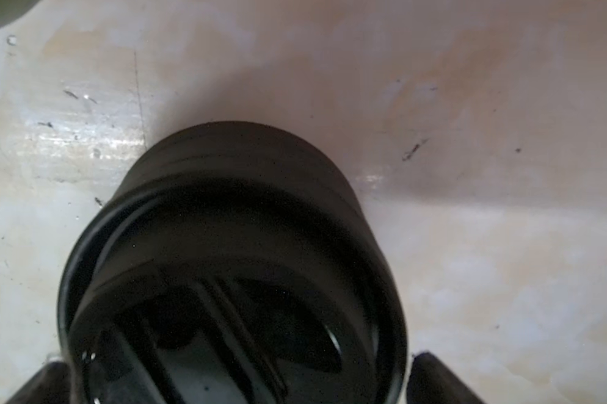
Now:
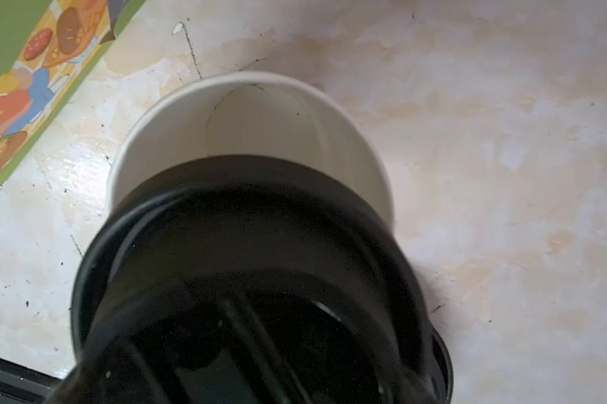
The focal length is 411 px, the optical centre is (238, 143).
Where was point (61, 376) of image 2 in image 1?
out of view
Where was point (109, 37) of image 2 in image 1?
out of view
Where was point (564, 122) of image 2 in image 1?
out of view
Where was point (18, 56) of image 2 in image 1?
out of view
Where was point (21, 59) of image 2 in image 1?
out of view
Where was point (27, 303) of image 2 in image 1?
out of view
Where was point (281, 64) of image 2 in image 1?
out of view
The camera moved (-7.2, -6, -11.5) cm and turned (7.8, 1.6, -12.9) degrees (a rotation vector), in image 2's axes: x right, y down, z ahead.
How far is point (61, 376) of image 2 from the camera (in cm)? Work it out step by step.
Same point in image 1: out of view, so can't triangulate
Estimated depth ~ 28.2 cm
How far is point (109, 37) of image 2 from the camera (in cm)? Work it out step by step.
Same point in image 1: out of view, so can't triangulate
Estimated depth ~ 22.0 cm
